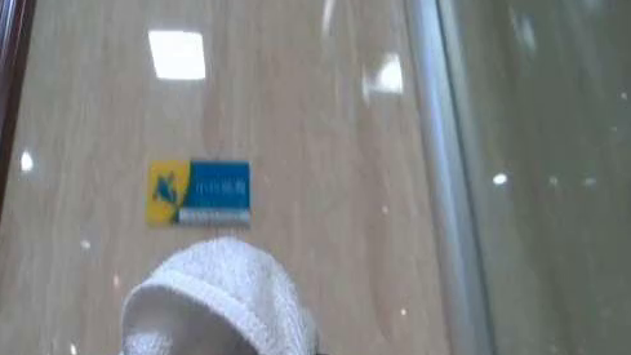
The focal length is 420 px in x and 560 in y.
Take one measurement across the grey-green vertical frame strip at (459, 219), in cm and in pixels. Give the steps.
Real size: about 4.6 cm
Opposite edges: (437, 223), (472, 218)
Apparent size = sqrt((472 - 437)^2 + (223 - 218)^2) = 35 px
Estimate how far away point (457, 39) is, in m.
0.592
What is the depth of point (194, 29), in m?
0.578
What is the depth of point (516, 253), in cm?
50.5
